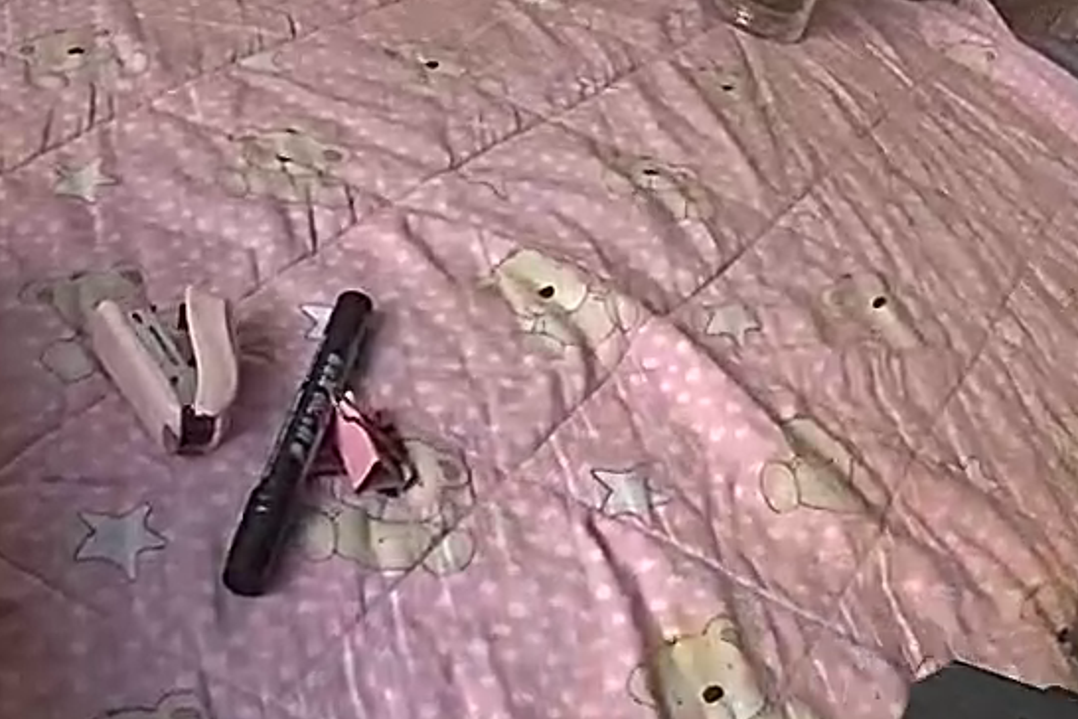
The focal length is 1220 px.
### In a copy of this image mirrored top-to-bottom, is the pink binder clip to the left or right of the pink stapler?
Right.

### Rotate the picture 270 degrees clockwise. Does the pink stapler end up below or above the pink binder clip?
Below.

